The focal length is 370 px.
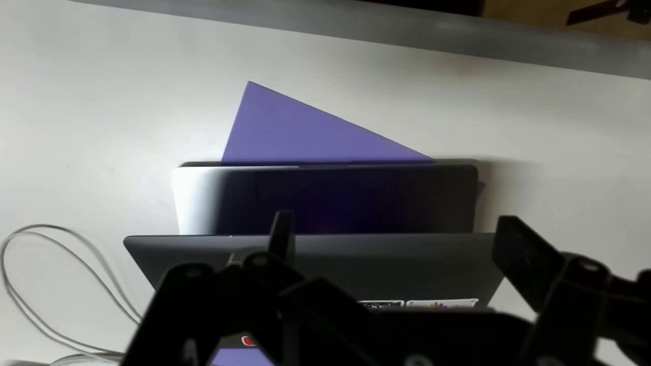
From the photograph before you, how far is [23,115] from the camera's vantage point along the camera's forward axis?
363 millimetres

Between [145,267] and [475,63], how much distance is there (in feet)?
1.11

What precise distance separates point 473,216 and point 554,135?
0.11 meters

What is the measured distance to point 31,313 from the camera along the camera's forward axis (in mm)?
427

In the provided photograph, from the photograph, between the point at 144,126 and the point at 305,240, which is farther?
the point at 144,126

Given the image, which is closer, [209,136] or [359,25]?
[359,25]

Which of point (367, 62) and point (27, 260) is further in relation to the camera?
point (27, 260)

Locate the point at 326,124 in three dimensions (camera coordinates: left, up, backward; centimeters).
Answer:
(0.1, 5.9, -36.4)

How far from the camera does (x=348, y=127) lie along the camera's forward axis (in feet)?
1.20

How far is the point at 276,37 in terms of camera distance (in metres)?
0.34

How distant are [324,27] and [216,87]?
115 mm

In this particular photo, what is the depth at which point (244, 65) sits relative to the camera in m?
0.35

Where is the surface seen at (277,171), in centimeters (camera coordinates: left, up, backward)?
(5.0, 1.3, -37.0)

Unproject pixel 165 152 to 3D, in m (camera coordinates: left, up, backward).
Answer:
(0.162, 0.032, -0.373)

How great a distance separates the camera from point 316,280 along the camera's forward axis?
0.322 ft

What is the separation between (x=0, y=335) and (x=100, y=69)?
0.34 meters

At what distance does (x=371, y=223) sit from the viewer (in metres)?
0.39

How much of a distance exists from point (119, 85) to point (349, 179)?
0.24 meters

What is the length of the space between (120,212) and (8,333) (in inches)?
8.46

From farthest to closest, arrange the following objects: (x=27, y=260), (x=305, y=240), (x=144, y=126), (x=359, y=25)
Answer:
(x=27, y=260)
(x=144, y=126)
(x=359, y=25)
(x=305, y=240)

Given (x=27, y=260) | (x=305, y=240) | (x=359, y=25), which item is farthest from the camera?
(x=27, y=260)

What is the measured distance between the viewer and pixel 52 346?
440mm

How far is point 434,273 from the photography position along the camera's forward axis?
307 mm
